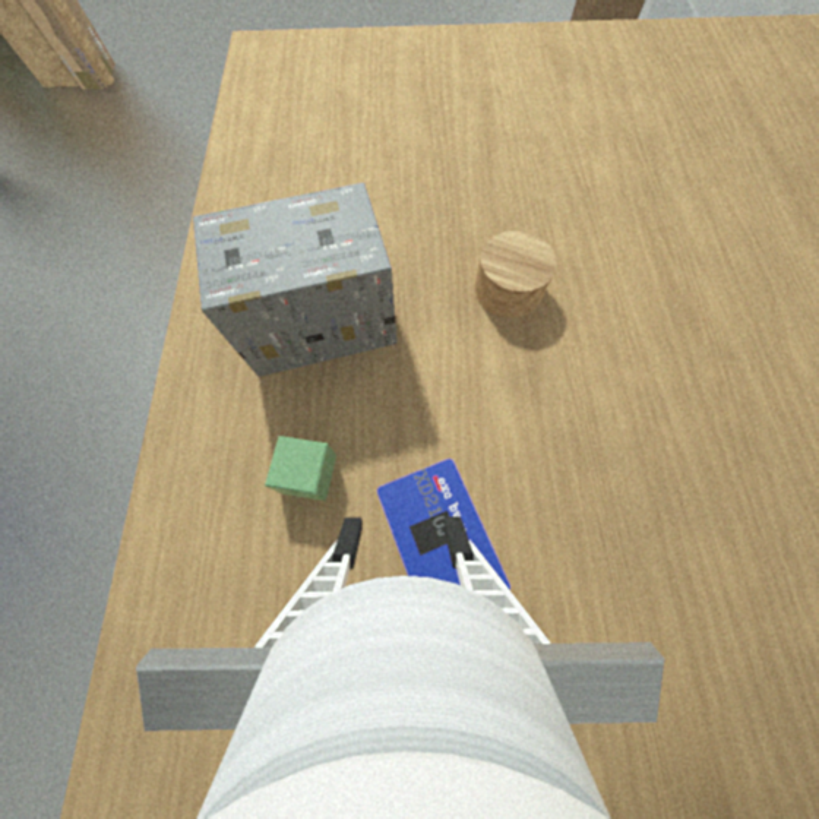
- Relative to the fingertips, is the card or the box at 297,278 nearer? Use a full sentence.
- The hand is nearer to either the card or the box at 297,278, and that one is the card.
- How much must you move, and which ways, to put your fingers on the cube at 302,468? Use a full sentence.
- Along the gripper's own axes, the cube at 302,468 is offset from the fingertips by 5.8 cm to the left, 0.8 cm up and 5.4 cm forward.
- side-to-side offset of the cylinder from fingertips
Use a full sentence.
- The left-right offset of the cylinder with respect to the end effector is 7.8 cm to the right.
